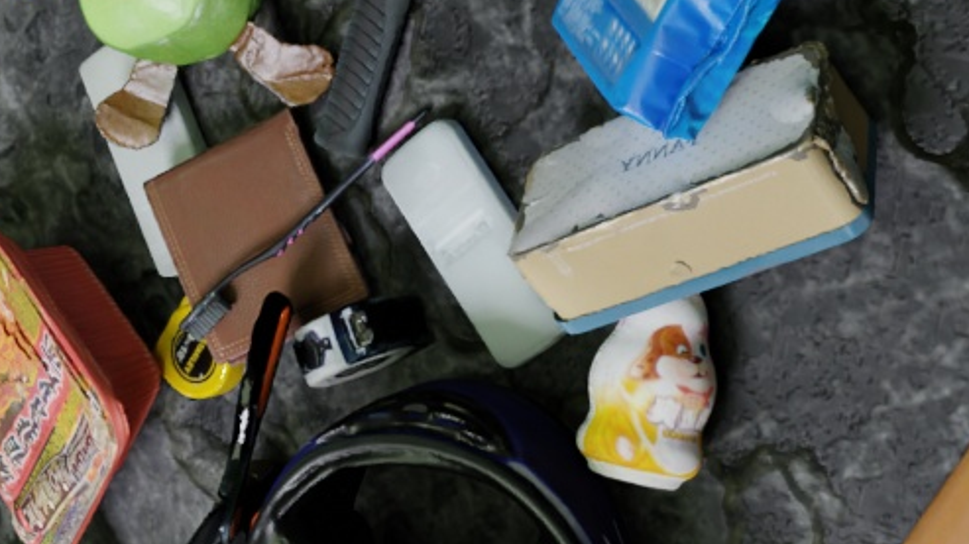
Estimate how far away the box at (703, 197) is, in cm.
85.8
